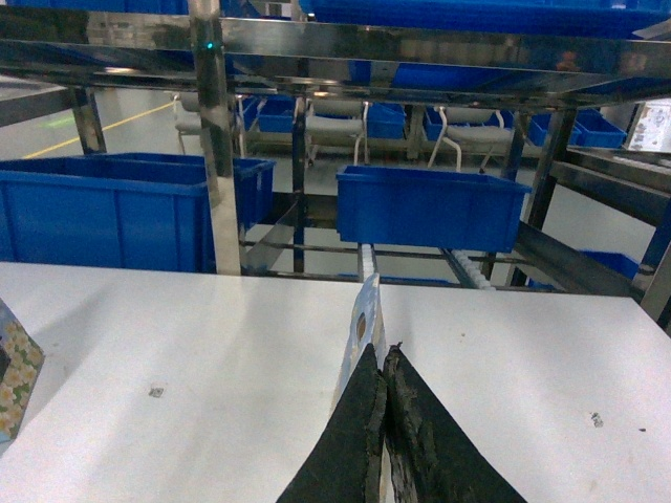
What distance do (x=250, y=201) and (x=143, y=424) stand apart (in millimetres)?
706

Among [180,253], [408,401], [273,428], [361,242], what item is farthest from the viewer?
[361,242]

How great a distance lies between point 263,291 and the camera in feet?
1.994

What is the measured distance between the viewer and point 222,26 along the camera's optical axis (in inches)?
19.15

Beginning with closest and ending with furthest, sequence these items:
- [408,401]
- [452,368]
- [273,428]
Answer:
[408,401] → [273,428] → [452,368]

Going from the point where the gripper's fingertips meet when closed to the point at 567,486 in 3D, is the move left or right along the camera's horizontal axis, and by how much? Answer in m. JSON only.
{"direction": "right", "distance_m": 0.186}

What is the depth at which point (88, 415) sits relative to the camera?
408mm

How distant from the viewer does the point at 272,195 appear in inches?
50.64

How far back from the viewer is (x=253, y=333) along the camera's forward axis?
530 mm

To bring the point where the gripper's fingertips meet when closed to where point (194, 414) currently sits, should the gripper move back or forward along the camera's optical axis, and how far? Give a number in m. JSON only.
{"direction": "forward", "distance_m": 0.315}

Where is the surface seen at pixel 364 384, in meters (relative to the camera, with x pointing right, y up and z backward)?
(0.004, -0.024, -0.083)

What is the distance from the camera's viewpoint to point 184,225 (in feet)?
2.262

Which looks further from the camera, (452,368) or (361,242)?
(361,242)

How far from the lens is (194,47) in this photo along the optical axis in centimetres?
49.8

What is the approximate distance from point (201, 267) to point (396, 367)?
2.277 ft

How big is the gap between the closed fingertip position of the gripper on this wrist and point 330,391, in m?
0.369

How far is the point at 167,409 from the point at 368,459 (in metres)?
0.415

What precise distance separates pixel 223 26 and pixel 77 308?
40.8cm

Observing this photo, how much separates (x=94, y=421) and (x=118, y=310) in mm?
192

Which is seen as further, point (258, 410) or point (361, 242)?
point (361, 242)

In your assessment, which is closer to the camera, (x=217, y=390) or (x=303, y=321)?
(x=217, y=390)

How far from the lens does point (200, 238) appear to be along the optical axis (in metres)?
0.711

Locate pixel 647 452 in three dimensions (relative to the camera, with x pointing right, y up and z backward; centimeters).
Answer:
(28.7, -18.3, -39.9)

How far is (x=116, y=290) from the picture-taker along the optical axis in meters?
0.596

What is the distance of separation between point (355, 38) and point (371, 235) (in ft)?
2.017

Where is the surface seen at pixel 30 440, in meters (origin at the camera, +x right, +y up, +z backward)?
(-0.287, -0.166, -0.381)

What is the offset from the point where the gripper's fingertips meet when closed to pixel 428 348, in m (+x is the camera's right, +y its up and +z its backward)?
(0.093, -0.086, -0.412)
